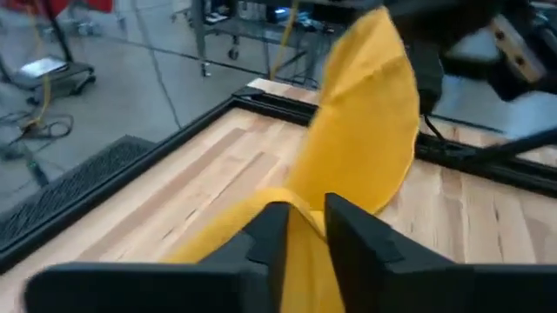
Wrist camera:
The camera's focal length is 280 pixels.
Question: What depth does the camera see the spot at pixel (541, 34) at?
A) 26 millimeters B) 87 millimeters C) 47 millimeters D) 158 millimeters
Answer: D

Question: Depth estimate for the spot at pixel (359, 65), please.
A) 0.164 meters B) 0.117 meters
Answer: A

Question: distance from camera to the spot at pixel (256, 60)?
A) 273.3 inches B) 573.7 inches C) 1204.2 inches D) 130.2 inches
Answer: D

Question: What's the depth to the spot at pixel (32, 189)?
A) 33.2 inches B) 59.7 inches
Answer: B

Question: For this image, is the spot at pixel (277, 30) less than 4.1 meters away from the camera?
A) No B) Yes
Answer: B

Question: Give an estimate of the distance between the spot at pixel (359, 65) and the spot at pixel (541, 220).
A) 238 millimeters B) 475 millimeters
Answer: B

